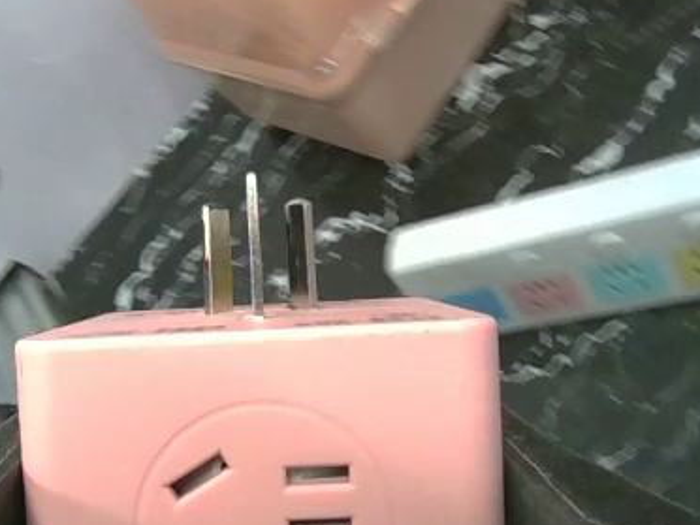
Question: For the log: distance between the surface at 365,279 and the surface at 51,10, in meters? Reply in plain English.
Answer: The distance is about 0.374 m.

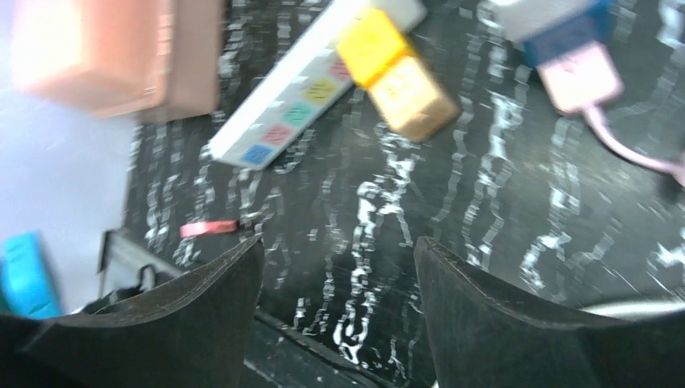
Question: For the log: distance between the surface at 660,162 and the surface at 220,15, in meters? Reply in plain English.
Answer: The distance is about 0.610 m.

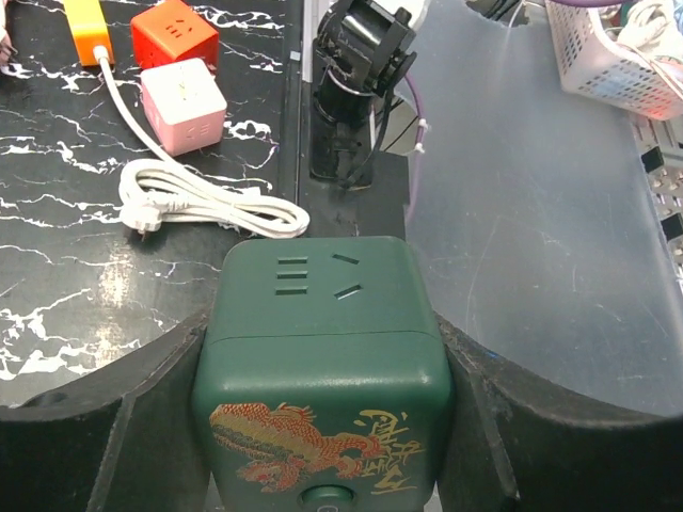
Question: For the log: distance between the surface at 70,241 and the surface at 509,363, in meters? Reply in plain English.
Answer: The distance is about 0.405 m.

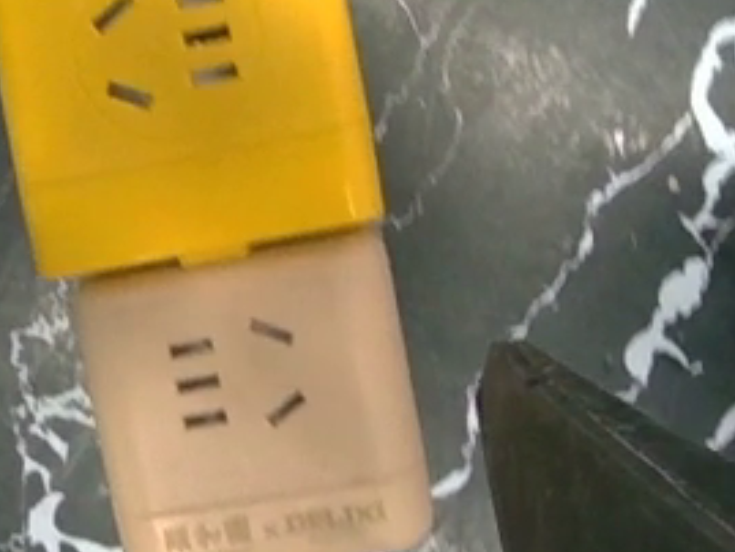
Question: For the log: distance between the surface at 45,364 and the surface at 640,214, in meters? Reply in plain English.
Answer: The distance is about 0.135 m.

